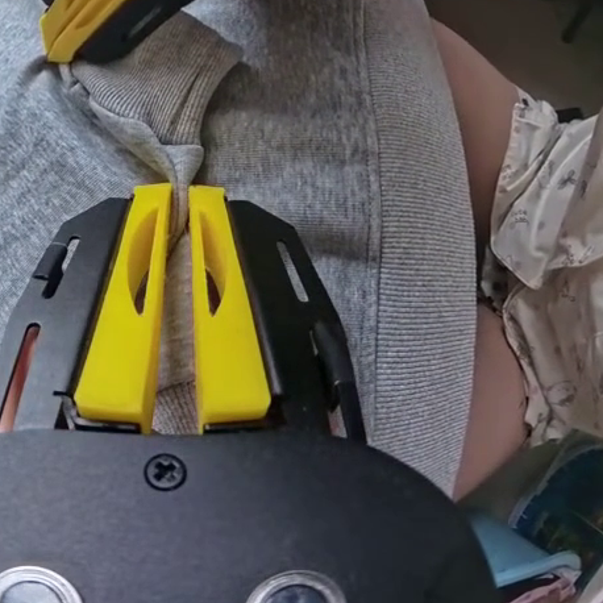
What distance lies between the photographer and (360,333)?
0.24 meters

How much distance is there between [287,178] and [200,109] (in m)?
0.08

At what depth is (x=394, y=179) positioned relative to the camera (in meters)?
0.24

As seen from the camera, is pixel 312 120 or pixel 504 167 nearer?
pixel 312 120

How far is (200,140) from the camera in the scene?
238 mm

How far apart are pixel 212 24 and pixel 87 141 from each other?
0.491 feet

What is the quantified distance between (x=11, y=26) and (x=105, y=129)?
0.780 feet

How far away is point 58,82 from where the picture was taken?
9.34 inches

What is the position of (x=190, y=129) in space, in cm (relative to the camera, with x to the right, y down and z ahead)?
(-7.5, -11.9, 23.1)

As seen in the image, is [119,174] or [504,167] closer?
[119,174]

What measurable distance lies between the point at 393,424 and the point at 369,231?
126 mm

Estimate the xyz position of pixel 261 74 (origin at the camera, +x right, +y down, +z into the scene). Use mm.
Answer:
(-22, -164, 237)

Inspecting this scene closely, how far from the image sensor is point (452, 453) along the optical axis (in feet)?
0.89

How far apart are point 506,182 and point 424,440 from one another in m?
0.56

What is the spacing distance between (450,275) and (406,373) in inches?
2.80

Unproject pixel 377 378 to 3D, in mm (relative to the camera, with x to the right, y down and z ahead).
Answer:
(49, 50, 243)

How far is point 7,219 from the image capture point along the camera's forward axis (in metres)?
0.25

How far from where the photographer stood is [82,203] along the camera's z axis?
0.804 ft

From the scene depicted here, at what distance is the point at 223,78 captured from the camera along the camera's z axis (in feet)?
0.78

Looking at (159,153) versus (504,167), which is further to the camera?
(504,167)

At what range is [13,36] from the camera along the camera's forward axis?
0.24 m
